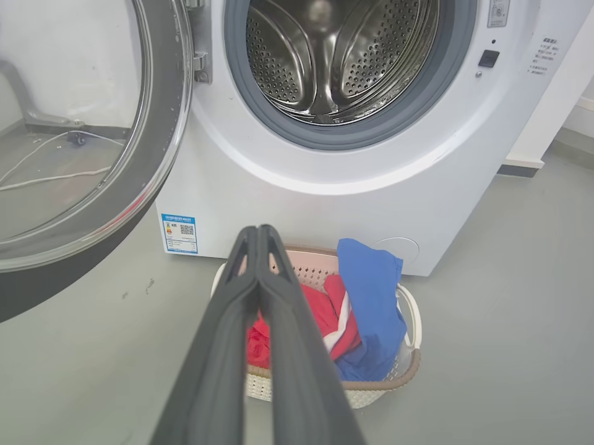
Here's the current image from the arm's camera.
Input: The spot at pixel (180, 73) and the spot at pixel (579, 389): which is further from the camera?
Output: The spot at pixel (579, 389)
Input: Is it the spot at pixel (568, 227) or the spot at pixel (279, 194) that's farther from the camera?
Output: The spot at pixel (568, 227)
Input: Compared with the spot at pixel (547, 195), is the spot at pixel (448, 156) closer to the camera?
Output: Yes
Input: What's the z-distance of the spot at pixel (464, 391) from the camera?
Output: Around 22.2 inches
